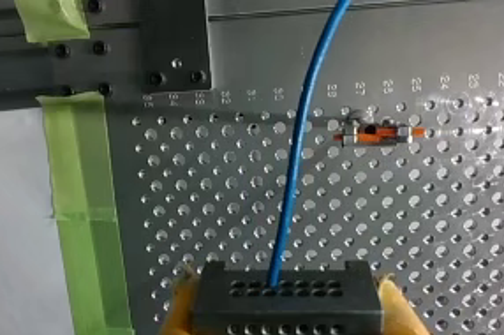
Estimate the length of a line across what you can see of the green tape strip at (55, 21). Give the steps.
Physical span ≈ 4.8 cm
Edge pixels: (23, 21), (85, 21)
Apparent span = 85 − 23 = 62 px
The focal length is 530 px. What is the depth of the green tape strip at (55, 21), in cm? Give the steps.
Depth = focal length × physical span ÷ apparent span = 530 × 4.8 ÷ 62 = 41.0 cm
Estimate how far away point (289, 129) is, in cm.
39.9
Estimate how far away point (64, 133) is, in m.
0.415
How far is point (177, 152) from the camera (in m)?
0.410
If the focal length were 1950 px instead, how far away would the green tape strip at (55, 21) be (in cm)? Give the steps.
Depth = focal length × physical span ÷ apparent span = 1950 × 4.8 ÷ 62 = 151.0 cm
